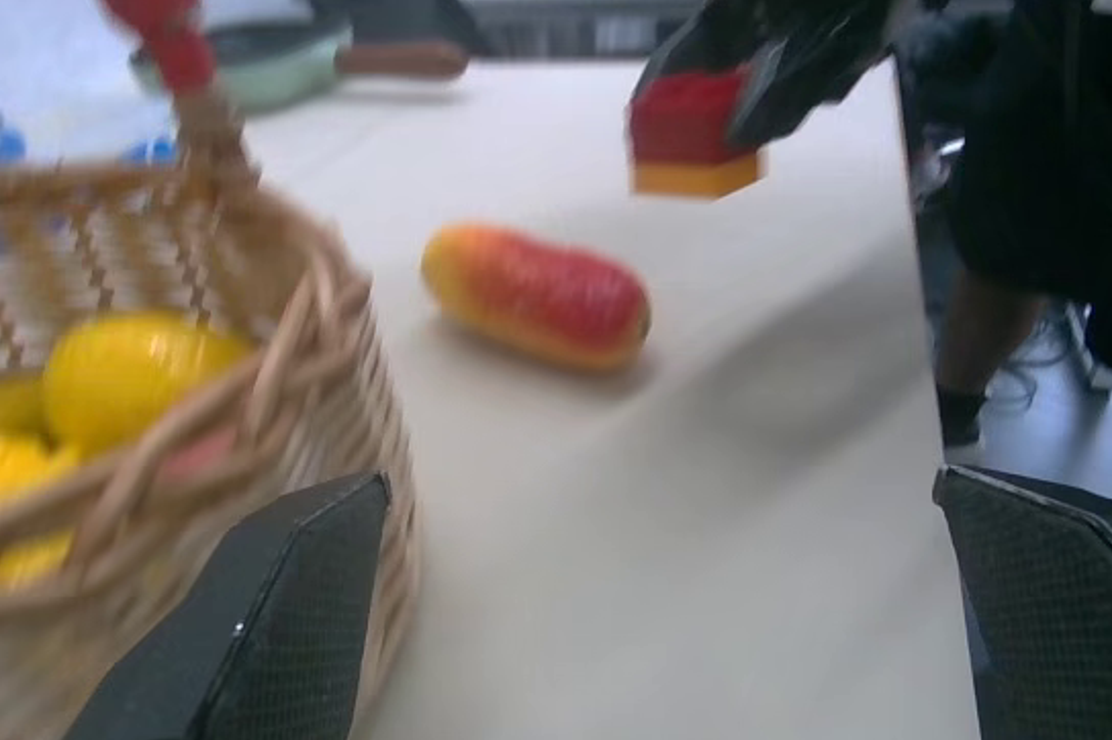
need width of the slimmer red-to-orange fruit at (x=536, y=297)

1.9 inches

